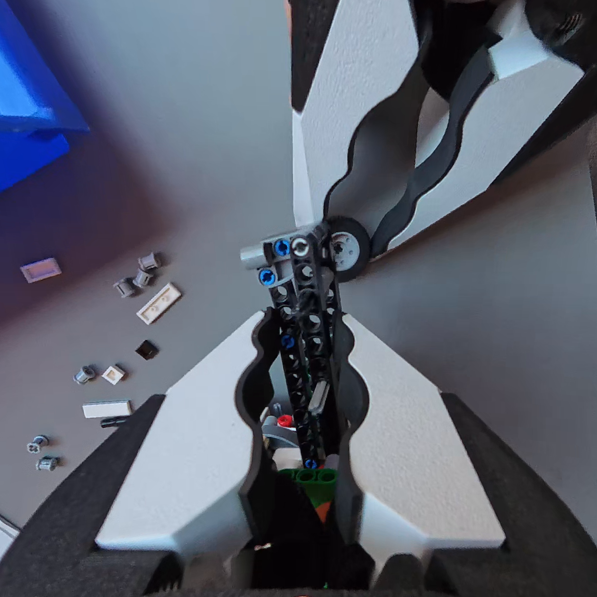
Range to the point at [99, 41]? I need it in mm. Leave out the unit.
176
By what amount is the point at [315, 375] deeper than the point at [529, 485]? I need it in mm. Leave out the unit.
64
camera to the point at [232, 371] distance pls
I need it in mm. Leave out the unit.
101
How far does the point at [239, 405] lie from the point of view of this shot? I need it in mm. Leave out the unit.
88
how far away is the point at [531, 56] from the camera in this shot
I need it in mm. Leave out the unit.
116
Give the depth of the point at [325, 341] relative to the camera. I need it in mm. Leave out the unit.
128
